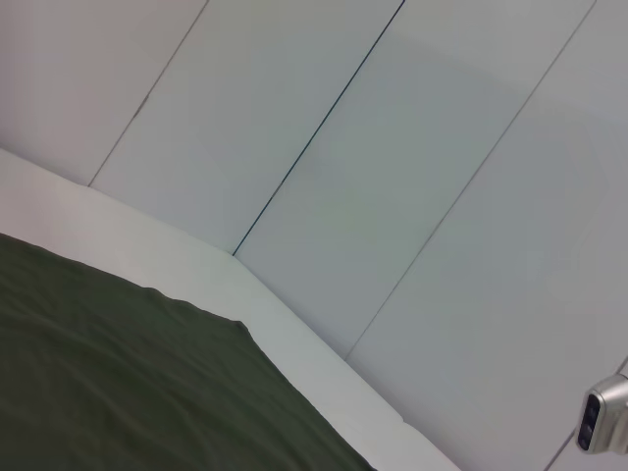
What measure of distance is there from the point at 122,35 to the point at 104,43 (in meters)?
0.032

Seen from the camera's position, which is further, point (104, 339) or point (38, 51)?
point (38, 51)

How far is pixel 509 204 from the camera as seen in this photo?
103.5 centimetres

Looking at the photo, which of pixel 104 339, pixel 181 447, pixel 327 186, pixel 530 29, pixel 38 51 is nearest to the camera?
pixel 181 447

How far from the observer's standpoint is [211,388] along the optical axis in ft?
1.934

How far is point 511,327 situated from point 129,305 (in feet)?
2.045

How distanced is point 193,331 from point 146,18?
1.901 ft

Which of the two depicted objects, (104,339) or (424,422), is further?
(424,422)

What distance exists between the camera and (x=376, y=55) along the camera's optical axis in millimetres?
1258

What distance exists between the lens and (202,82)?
3.659 feet

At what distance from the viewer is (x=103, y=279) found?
0.666 m

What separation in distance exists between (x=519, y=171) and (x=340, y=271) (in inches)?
15.07

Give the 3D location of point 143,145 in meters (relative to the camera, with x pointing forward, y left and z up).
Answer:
(1.104, 0.301, 0.173)

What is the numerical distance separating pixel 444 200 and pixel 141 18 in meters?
0.614

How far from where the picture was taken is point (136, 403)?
0.468 m

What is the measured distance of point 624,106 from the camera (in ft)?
3.184

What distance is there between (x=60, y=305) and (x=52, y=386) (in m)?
0.140

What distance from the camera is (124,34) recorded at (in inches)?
39.23

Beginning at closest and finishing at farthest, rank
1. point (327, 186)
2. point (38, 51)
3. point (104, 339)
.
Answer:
point (104, 339), point (38, 51), point (327, 186)

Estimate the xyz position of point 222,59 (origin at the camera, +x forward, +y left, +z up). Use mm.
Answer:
(1118, 159, 336)

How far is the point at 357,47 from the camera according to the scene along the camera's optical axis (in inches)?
49.74

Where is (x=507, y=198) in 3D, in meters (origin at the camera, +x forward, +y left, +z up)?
(1.039, -0.346, 0.071)
